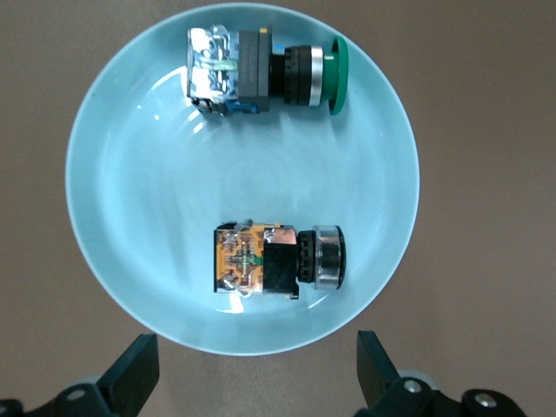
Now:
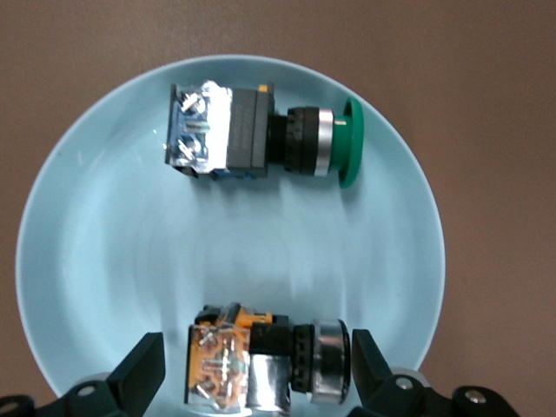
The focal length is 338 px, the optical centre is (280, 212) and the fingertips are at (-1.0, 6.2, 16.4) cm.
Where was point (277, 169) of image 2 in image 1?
[277, 103]
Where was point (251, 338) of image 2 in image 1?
[265, 239]
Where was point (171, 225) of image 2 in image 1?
[190, 155]
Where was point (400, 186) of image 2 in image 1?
[380, 114]
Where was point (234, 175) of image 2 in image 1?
[242, 108]
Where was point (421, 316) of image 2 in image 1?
[399, 224]
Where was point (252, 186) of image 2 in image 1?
[256, 119]
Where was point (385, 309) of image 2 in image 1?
[370, 221]
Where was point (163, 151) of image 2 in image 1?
[182, 88]
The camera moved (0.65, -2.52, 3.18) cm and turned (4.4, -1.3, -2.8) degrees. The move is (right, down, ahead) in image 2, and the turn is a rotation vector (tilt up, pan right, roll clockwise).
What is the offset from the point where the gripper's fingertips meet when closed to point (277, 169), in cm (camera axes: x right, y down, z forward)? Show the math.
Same point in image 1: (277, 103)
Lens distortion: small
With the camera's turn undone = (277, 103) rotated by (-4.4, 1.3, 2.8) degrees = (289, 131)
Shift in y = 131 - 169 = -38 px
Pixels from centre = 131 - 212 = -81 px
Depth = (focal length × move down - pixels from centre × move ahead) / shift = (338 × (-2.52) - (-81) × 3.18) / (-38) = (-851.76 - (-257.58)) / (-38) = -594.18 / (-38) = 15.6 cm
Right of the camera = (x - centre x) × depth / focal length = (277 - 280) × 15.6 / 338 = -0.1 cm
Down from the camera = (y - centre y) × depth / focal length = (169 - 212) × 15.6 / 338 = -2.0 cm
From the fingertips = (right, down, depth) - fingertips = (-0.1, -2.0, 15.6) - (-1.0, 6.2, 16.4) = (0.9, -8.2, -0.8) cm
Would closing now pinch that exact spot? no
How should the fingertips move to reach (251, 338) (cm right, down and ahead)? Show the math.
Same point in image 1: (265, 239)
Lens distortion: small
With the camera's turn undone = (265, 239) rotated by (-4.4, 1.3, 2.8) degrees = (271, 265)
Shift in y = 265 - 338 = -73 px
Pixels from centre = 265 - 212 = 53 px
Depth = (focal length × move down - pixels from centre × move ahead) / shift = (338 × (-2.52) - 53 × 3.18) / (-73) = (-851.76 - 168.54) / (-73) = -1020.3 / (-73) = 14.0 cm
Right of the camera = (x - centre x) × depth / focal length = (251 - 280) × 14.0 / 338 = -1.2 cm
Down from the camera = (y - centre y) × depth / focal length = (338 - 212) × 14.0 / 338 = 5.2 cm
From the fingertips = (right, down, depth) - fingertips = (-1.2, 5.2, 14.0) - (-1.0, 6.2, 16.4) = (-0.2, -1.0, -2.4) cm
Would closing now pinch that exact spot? maybe
